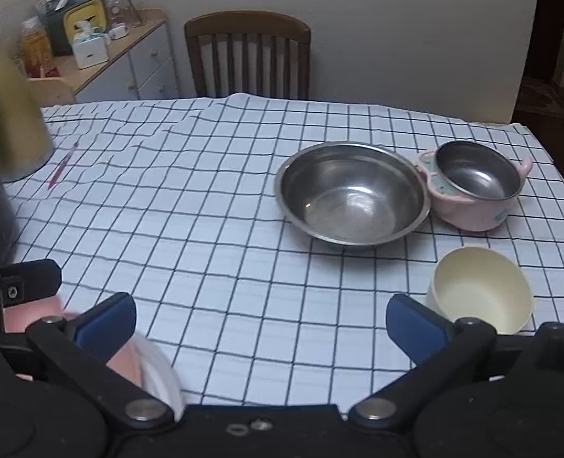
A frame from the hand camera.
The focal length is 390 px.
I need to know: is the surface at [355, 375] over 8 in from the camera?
yes
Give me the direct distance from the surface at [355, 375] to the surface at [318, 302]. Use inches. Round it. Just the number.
4
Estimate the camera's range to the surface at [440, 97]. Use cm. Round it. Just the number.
130
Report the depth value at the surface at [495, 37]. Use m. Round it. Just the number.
1.09
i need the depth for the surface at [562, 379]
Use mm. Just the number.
58
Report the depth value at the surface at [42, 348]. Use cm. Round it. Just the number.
7
